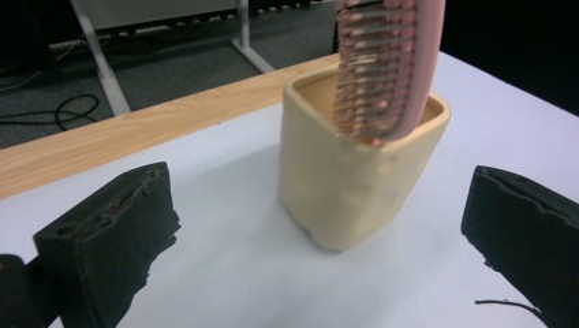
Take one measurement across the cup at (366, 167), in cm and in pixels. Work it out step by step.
Actual size ≈ 9.5 cm
Opposite edges: (280, 139), (415, 183)
Size in pixels = √((415 − 280)² + (183 − 139)²) = 142 px
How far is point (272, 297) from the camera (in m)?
0.200
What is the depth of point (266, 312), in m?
0.193
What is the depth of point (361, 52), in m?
0.109
